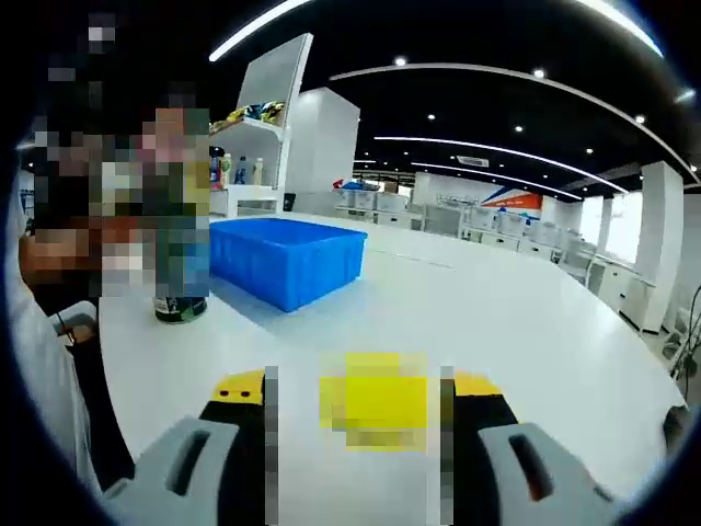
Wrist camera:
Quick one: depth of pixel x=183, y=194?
I'd estimate 6.2 in.
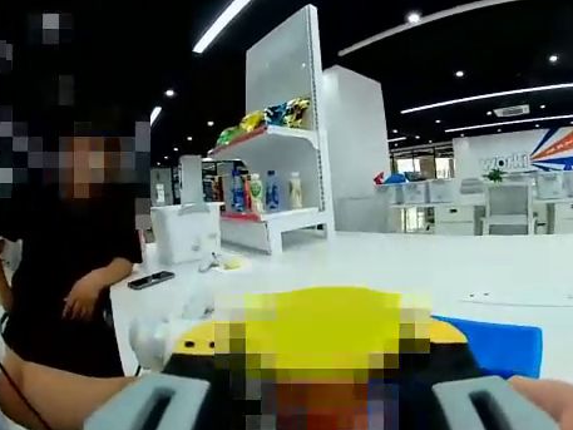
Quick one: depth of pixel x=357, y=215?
I'd estimate 88.6 in.
